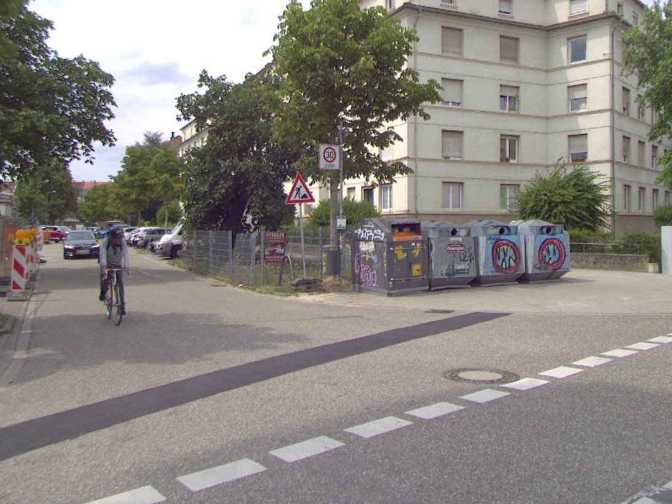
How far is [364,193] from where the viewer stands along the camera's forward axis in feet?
132

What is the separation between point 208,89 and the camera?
21465 mm

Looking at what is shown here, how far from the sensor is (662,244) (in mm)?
19439

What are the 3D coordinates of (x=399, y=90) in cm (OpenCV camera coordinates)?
(166, -412, 1606)

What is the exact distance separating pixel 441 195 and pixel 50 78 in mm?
23272

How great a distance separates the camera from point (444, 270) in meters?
15.0

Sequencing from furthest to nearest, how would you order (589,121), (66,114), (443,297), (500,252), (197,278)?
(589,121), (66,114), (197,278), (500,252), (443,297)

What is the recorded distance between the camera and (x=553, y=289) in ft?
48.2

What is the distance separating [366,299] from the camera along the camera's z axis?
45.3 ft

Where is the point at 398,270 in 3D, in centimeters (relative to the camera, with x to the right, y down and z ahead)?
(143, 41, 1439)

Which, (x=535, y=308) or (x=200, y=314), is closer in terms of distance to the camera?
(x=200, y=314)

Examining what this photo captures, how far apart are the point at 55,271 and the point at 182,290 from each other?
31.9 feet

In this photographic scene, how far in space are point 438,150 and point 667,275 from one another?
19.9 meters

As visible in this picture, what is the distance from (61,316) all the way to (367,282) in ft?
23.4

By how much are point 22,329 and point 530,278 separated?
12.4 metres

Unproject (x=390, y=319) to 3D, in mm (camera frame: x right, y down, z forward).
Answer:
(901, 1079, 10349)

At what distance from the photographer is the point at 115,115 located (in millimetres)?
22705

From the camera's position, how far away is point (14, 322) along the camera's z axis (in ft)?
33.4

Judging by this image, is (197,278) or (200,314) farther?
(197,278)

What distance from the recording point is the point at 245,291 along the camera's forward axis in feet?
52.9

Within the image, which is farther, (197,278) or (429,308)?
(197,278)

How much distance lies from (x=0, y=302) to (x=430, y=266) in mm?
9943

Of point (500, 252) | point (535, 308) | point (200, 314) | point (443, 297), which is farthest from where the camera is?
point (500, 252)
